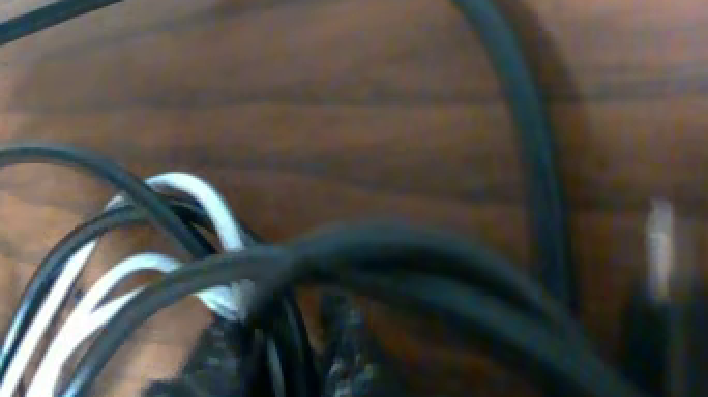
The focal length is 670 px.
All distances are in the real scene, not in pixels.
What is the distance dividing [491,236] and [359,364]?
2.9 centimetres

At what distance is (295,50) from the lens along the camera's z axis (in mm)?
116

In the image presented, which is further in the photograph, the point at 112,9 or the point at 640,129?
the point at 112,9

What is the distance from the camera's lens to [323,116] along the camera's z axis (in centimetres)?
11.2

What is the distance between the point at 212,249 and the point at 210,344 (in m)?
0.036

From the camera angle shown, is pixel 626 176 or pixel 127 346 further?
pixel 127 346

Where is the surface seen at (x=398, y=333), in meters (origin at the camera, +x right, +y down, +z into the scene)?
(0.006, 0.019, 0.101)

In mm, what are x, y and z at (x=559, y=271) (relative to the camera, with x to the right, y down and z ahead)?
(25, 9, 89)

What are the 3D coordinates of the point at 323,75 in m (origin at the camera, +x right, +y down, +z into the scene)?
(-0.005, -0.021, 0.112)

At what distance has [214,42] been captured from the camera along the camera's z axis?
127 mm

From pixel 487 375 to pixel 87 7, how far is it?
0.400 ft

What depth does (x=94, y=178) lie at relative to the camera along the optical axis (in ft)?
0.475

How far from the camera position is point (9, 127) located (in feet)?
0.552

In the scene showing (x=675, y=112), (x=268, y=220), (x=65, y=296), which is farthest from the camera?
(x=65, y=296)

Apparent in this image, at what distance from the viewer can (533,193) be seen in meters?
0.091

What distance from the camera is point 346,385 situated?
0.073 metres

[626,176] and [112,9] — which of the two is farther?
[112,9]

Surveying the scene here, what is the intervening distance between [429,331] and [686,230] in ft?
0.114

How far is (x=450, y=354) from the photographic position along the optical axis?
96 mm

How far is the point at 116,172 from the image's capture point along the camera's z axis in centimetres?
13.6

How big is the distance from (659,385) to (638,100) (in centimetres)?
3.3

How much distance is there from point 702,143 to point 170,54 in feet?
0.317

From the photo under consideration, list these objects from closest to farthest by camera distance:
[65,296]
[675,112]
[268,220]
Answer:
[675,112], [268,220], [65,296]
